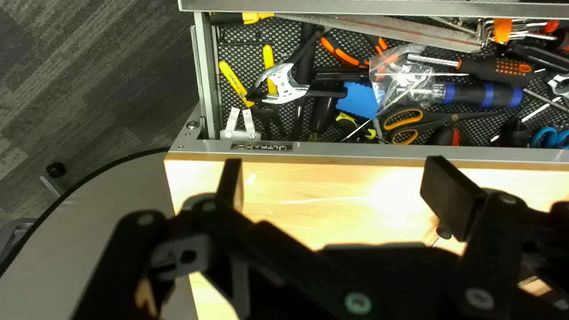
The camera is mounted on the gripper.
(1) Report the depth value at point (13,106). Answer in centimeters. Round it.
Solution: 155
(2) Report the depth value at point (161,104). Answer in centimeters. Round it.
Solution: 150
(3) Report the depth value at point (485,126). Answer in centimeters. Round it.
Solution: 57
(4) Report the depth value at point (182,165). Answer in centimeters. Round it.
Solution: 48
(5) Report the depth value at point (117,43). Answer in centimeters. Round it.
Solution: 138
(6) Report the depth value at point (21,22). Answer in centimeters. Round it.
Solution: 137
